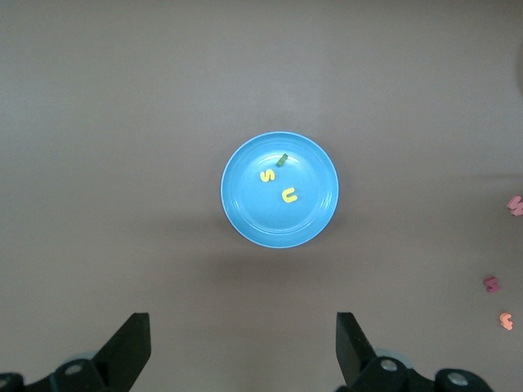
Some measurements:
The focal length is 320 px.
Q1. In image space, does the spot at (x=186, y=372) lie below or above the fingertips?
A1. below

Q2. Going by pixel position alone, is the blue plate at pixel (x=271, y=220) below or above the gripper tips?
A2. above

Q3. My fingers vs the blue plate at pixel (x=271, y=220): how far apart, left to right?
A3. right 2.3 centimeters

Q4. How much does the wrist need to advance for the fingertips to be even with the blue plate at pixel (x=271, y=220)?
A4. around 39.2 centimeters

